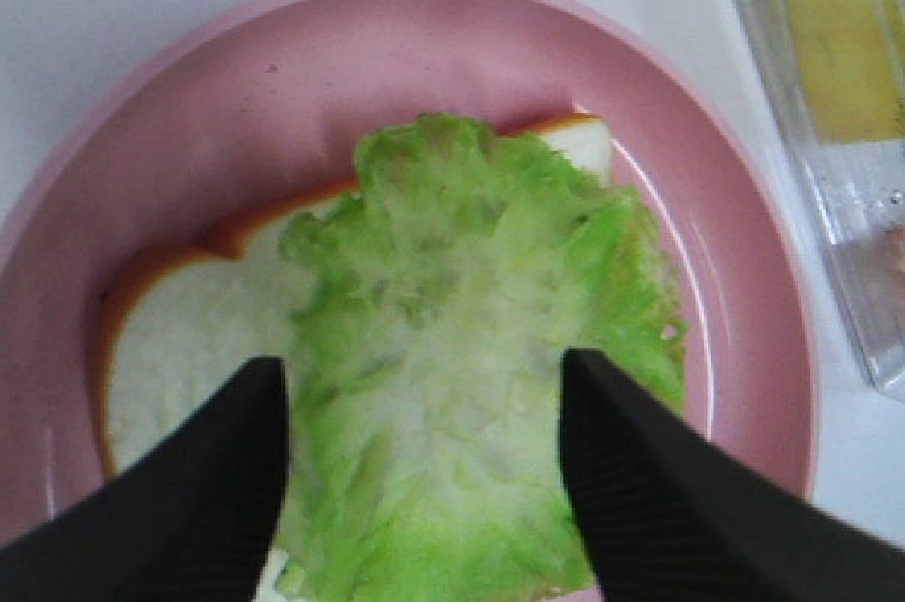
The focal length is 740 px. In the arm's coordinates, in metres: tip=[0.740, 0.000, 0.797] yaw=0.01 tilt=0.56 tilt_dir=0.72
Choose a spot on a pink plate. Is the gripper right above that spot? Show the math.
Pink plate: at (247, 115)
Going straight down, the gripper lands at: (335, 359)
Gap right in the image ≈ -0.014 m
Gap up in the image ≈ 0.051 m
Image right, in the arm's axes = (cos(yaw), sin(yaw)) = (cos(0.01), sin(0.01)) = (1.000, 0.010)
Image up, in the arm's axes = (-sin(yaw), cos(yaw)) = (-0.010, 1.000)
Move = gap right × image right + gap up × image up = -0.014 × (1.000, 0.010) + 0.051 × (-0.010, 1.000) = (-0.015, 0.051) m
New position = tip + move = (0.740, 0.000) + (-0.015, 0.051) = (0.725, 0.051) m
Distance to move = √((-0.015)² + 0.051²) = 0.053 m
Lined up (within 0.02 m)? 0.053 ≥ 0.02, so no
